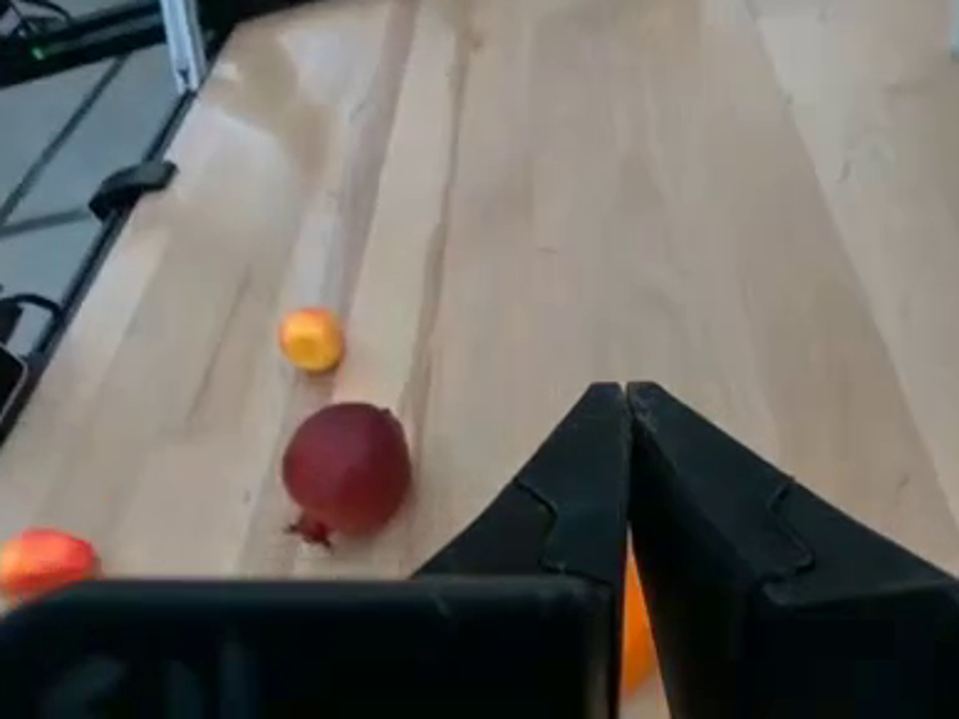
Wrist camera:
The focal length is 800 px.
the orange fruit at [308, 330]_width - 29 millimetres
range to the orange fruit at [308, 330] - 362 millimetres
